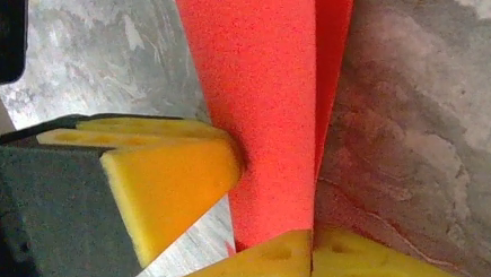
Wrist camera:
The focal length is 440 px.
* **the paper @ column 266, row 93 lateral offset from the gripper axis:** left: 12 mm
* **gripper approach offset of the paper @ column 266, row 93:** 40 mm
